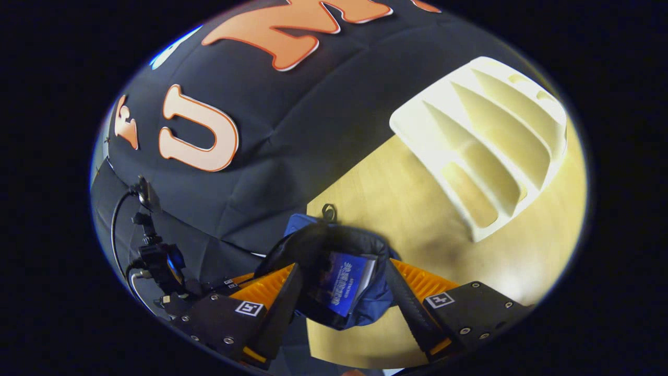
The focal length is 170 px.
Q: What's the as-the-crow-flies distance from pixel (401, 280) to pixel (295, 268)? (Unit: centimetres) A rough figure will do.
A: 9 centimetres
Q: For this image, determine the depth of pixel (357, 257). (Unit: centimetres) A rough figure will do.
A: 34 centimetres
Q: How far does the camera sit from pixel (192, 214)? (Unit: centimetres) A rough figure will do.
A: 50 centimetres
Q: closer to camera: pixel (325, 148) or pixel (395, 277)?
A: Pixel (395, 277)
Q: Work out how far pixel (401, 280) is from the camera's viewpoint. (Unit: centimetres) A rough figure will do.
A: 10 centimetres
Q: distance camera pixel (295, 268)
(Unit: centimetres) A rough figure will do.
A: 13 centimetres
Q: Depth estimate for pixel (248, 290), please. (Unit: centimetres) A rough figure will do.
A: 8 centimetres
